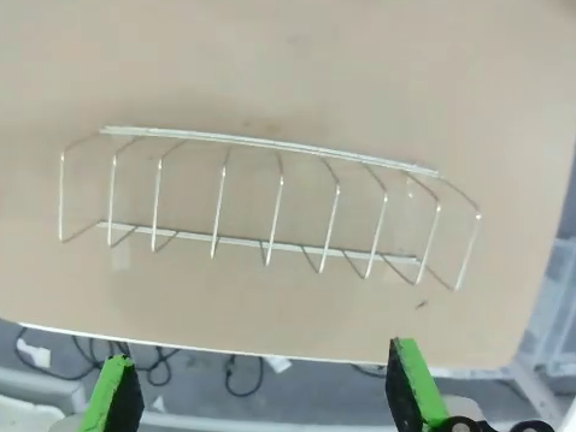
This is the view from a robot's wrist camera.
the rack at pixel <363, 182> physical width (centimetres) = 10.9
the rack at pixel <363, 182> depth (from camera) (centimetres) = 38.1
